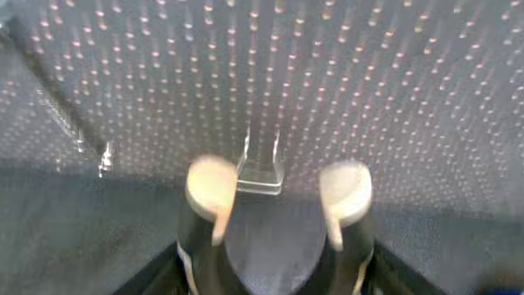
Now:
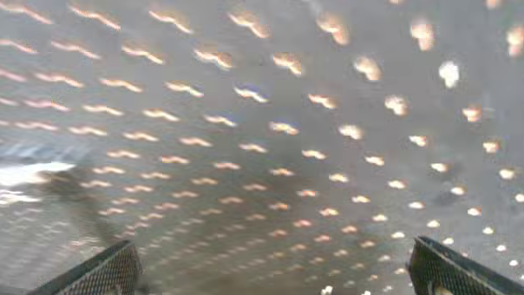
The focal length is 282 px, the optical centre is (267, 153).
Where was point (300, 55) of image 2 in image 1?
out of view
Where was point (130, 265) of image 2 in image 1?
on the gripper
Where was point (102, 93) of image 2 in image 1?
out of view
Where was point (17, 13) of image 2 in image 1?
out of view
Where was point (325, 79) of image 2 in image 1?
out of view
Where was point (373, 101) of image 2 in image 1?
out of view
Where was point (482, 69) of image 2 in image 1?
out of view
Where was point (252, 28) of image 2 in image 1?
out of view
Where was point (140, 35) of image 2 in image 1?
out of view
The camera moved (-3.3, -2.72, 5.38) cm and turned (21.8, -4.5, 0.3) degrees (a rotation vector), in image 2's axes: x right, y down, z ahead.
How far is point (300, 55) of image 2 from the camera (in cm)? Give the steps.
Match in image 1: out of view, so can't triangulate
Depth ≈ 9.8 cm
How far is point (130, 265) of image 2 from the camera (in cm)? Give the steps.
Match in image 1: it moves with the camera, so can't triangulate
Depth ≈ 9.7 cm
